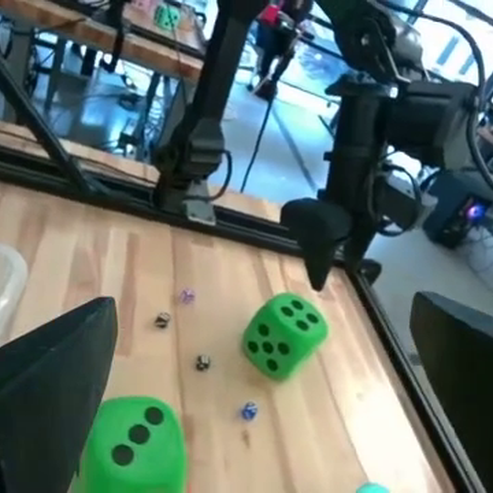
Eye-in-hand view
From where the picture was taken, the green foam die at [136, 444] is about 35 cm away.
